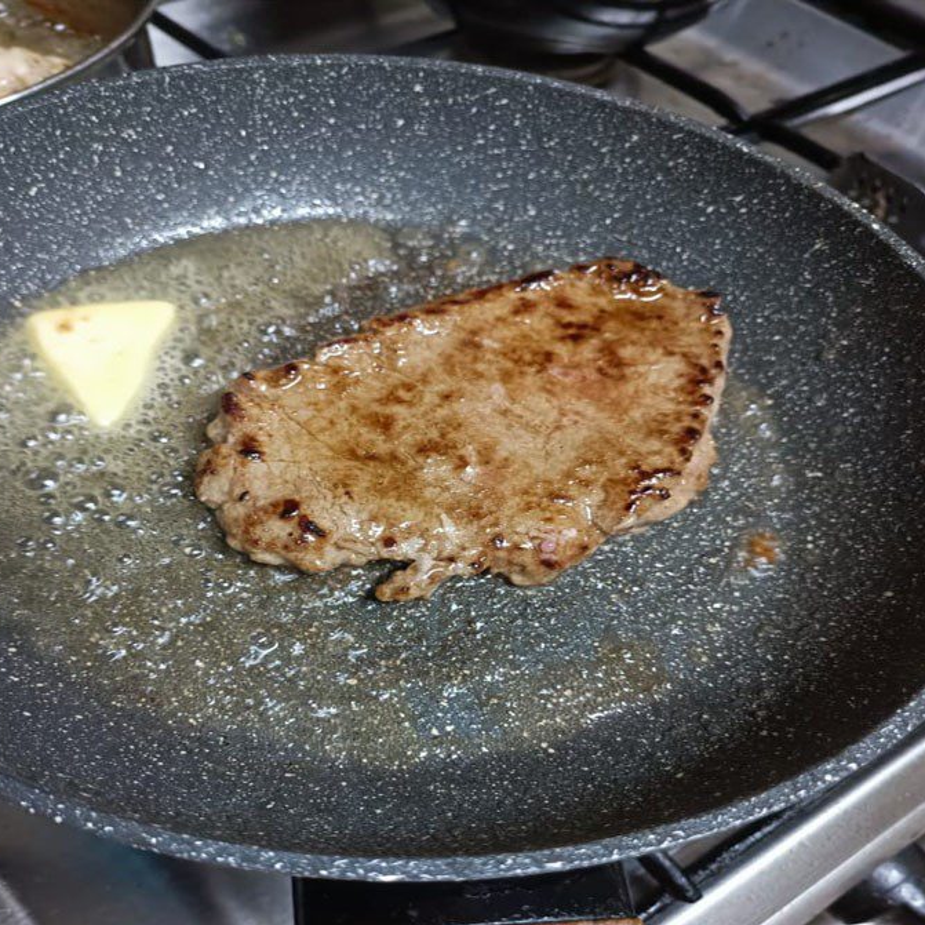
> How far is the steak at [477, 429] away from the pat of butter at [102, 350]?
11.3 cm
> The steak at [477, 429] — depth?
47.2 cm
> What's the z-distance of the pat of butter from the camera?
50.6 cm
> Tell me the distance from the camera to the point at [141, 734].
42.9 cm
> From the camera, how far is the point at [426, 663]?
45.1 cm
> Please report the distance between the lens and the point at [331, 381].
48.1 cm
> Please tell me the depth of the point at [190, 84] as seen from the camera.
54.7 cm
